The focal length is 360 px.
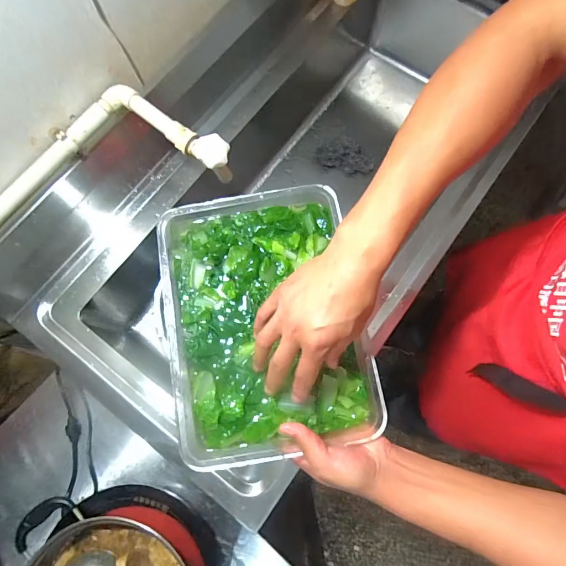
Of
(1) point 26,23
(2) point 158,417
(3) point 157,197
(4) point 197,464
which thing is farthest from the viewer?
(3) point 157,197

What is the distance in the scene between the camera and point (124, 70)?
602 mm

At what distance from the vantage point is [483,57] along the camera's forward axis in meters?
0.306

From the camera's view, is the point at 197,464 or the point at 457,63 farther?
the point at 197,464

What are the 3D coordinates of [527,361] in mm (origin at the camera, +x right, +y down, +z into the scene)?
(351, 113, 522)

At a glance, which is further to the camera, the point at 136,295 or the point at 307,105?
the point at 307,105

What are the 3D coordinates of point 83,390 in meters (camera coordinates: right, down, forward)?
(-0.370, 0.199, 0.675)

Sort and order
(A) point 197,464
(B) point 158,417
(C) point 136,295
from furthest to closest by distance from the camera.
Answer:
(C) point 136,295, (B) point 158,417, (A) point 197,464

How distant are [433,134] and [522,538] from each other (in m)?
0.370

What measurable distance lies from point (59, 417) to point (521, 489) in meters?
0.746

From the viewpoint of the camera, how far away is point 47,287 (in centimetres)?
68.0

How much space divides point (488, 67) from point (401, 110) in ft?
2.767

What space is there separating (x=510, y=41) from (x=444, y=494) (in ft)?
1.360

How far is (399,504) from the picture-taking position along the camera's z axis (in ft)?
1.222

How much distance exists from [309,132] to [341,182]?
0.575 feet

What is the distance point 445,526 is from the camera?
1.164 feet

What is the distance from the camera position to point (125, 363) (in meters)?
0.649

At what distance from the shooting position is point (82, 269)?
695 mm

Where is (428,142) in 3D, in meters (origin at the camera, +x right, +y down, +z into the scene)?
(0.131, -0.126, 0.327)

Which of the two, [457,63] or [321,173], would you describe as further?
[321,173]

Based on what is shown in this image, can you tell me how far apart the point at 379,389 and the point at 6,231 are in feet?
1.932

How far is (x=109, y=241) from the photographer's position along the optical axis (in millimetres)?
710

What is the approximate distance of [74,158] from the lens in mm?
583
